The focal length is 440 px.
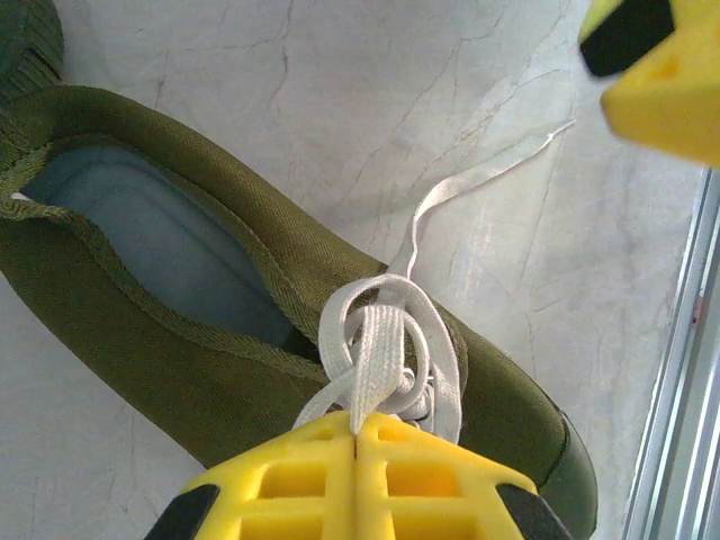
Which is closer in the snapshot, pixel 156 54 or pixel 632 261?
pixel 156 54

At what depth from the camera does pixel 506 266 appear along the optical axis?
21.7 cm

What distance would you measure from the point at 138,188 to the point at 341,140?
0.289ft

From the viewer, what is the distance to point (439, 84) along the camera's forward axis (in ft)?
0.701

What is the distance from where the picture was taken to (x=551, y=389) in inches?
8.60

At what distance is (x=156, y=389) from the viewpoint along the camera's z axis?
0.135 m

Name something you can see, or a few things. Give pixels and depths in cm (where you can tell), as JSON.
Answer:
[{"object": "cream lace", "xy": [377, 366]}, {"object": "olive shoe", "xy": [169, 338], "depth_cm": 13.4}]

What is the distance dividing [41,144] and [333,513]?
131 millimetres

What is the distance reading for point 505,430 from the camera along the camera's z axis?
166mm

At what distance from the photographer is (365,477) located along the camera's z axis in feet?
0.216

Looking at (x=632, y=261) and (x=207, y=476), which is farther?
(x=632, y=261)

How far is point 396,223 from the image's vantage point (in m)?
0.204

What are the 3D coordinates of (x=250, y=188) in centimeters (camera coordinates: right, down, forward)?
(-3.3, -2.6, 13.9)

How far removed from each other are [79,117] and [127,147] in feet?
0.050

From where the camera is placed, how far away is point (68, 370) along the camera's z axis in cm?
16.9

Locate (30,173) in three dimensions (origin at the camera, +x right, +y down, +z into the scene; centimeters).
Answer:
(-9.5, -2.9, 12.8)

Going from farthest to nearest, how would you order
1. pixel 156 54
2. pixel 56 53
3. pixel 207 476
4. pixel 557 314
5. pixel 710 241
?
1. pixel 710 241
2. pixel 557 314
3. pixel 156 54
4. pixel 56 53
5. pixel 207 476

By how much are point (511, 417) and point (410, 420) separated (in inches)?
2.32
